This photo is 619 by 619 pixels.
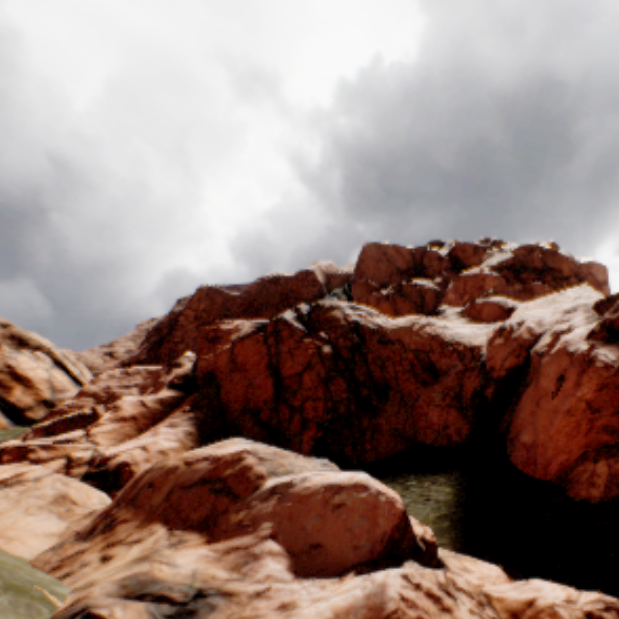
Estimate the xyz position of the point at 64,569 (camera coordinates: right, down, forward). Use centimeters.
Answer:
(-748, 815, 2120)

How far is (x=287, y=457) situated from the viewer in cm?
2303

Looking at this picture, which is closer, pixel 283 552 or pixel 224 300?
pixel 283 552

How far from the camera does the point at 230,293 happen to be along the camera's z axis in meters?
82.4

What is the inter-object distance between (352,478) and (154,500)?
7.06 m

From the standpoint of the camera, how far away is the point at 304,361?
4322cm

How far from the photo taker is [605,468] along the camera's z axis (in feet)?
87.8

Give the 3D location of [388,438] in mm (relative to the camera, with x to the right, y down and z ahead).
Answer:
(4820, 7919, 39827)

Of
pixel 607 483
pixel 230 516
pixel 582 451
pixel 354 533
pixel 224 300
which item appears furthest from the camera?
pixel 224 300

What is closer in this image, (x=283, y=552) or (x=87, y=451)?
(x=283, y=552)

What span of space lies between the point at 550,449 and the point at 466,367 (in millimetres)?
11352

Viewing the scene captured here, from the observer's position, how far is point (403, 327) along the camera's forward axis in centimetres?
4493

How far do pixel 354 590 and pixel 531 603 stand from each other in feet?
21.0

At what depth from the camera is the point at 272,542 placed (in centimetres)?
1873

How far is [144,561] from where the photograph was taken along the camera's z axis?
18.5 metres

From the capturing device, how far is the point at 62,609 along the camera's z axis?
16.4 metres

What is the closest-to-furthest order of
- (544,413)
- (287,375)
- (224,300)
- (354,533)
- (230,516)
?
(354,533) < (230,516) < (544,413) < (287,375) < (224,300)

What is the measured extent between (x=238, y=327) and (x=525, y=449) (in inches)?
915

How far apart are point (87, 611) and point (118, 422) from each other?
2907 centimetres

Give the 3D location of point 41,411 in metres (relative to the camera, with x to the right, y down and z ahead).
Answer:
(-21.55, 8.97, 59.06)

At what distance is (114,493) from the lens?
33.6 meters

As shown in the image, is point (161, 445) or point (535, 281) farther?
point (535, 281)

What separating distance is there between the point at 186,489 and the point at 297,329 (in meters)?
23.4
